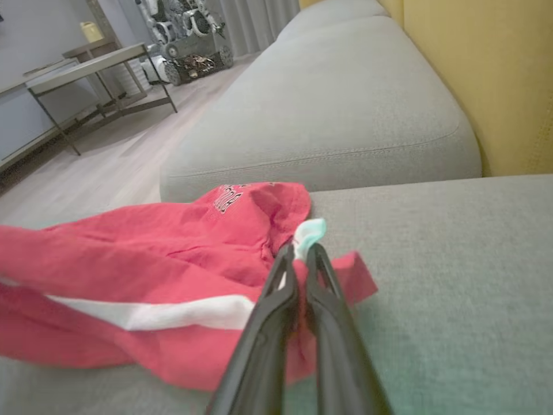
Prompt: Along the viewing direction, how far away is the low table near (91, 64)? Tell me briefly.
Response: About 186.0cm.

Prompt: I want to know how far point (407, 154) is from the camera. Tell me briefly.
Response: Somewhere near 40.4cm.

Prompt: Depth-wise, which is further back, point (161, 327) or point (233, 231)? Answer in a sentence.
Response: Point (233, 231) is the more distant one.

